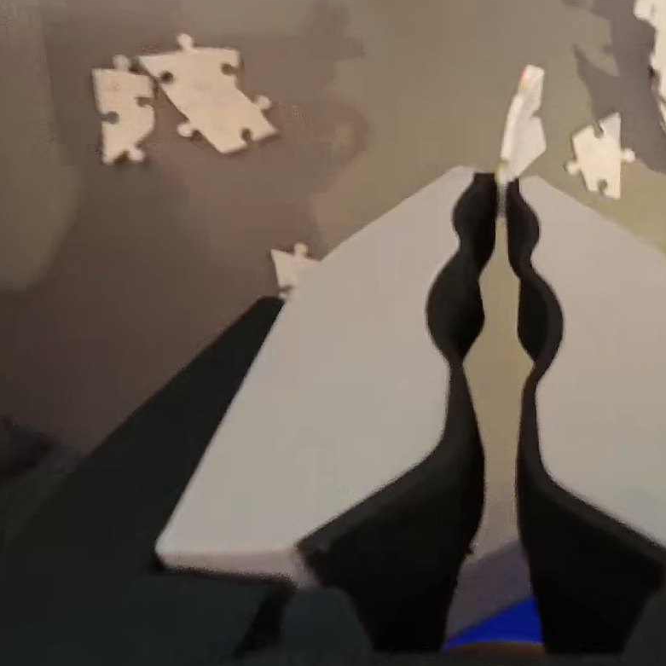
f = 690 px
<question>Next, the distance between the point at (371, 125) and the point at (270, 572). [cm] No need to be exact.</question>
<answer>28</answer>
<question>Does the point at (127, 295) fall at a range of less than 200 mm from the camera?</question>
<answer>no</answer>
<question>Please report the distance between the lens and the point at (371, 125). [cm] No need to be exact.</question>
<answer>32</answer>
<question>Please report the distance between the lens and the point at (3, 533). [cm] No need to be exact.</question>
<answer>30</answer>
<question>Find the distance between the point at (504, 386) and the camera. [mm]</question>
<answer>353</answer>
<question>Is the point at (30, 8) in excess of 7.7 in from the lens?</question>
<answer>yes</answer>
